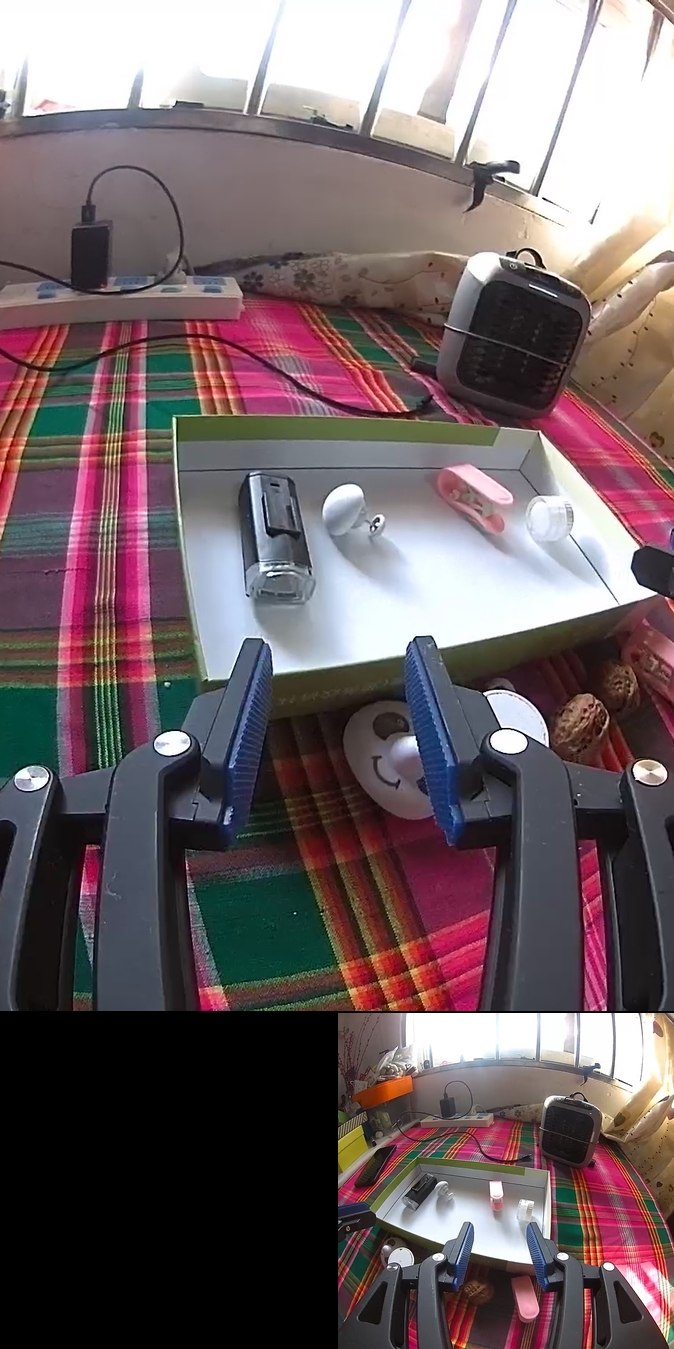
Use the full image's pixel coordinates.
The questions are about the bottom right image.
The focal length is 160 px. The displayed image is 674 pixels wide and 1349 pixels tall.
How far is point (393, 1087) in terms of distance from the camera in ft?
1.289

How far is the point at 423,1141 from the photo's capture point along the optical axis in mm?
399

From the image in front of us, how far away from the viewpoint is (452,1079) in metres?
0.499

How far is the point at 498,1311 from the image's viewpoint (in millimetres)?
119

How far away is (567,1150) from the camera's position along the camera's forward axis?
28.9cm

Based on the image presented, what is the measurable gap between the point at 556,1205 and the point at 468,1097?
1.702ft

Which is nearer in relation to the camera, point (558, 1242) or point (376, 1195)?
point (558, 1242)

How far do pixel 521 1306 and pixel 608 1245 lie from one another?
0.145 meters

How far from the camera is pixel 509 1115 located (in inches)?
20.27

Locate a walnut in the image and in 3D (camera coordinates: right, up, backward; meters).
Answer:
(477, 1292), at (-0.024, -0.100, -0.117)

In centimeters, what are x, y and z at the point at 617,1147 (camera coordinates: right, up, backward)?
(36.4, 11.1, -42.1)

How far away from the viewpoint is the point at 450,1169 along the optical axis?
0.269 metres

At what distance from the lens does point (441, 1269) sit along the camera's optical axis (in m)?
0.069

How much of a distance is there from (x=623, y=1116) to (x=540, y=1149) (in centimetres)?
33.2

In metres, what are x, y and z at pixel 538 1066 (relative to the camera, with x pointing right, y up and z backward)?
(0.115, 0.392, -0.433)

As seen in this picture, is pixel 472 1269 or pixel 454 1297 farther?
pixel 472 1269

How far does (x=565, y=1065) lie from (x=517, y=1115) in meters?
0.258

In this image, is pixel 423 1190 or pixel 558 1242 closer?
pixel 558 1242
